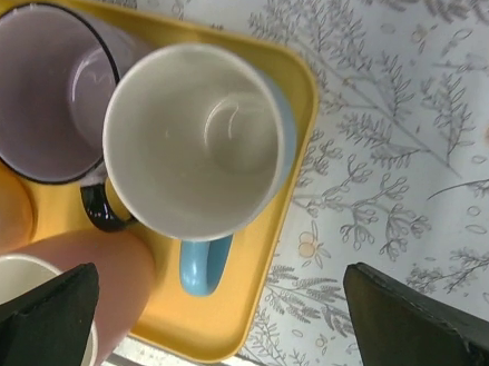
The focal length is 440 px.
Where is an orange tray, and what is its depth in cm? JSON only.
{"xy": [205, 329], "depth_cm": 31.8}
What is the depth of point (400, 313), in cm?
10.4
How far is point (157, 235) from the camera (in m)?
0.31
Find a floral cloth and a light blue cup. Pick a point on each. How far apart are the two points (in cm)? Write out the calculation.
Floral cloth: pixel (438, 178), depth: about 25.8 cm
Light blue cup: pixel (201, 128), depth: about 27.3 cm
Gap in the image plane: about 14.6 cm
Depth gap = 27.3 - 25.8 = 1.5 cm
Straight-line distance = sqrt(gap in the image plane^2 + depth gap^2) = sqrt(14.6^2 + 1.5^2) = 14.7 cm
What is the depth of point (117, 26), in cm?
28.4
